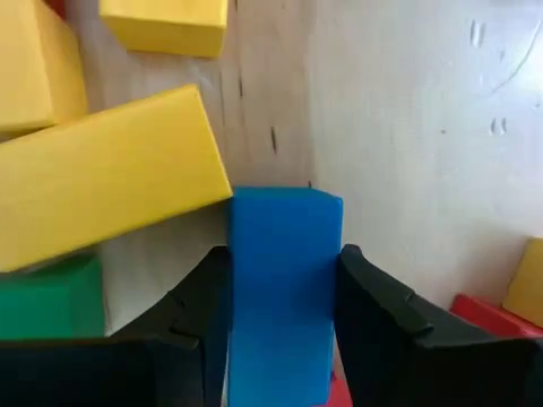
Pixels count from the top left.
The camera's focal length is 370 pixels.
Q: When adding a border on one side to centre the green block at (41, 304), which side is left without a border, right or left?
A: Right
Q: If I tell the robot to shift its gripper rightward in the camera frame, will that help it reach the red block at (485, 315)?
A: Yes
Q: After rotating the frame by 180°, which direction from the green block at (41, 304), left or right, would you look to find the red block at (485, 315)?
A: Left
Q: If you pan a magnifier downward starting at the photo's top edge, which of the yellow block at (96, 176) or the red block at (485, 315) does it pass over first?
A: The yellow block
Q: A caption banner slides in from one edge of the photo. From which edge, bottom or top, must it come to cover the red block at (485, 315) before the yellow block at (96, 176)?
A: Bottom
